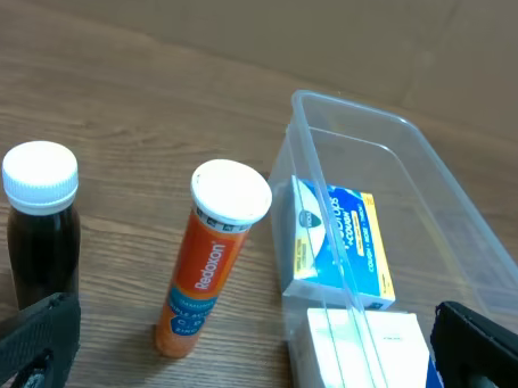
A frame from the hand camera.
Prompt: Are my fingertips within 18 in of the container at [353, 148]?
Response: yes

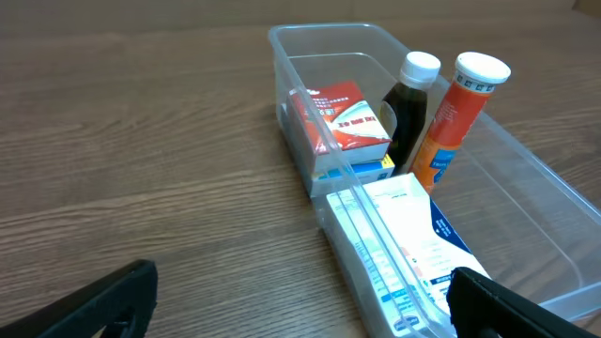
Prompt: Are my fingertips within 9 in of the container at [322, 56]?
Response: no

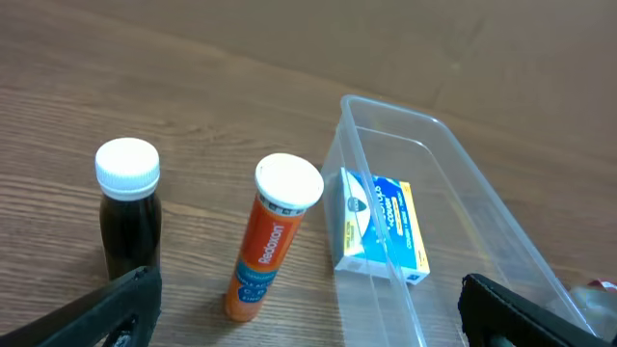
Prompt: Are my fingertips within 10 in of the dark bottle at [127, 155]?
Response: yes

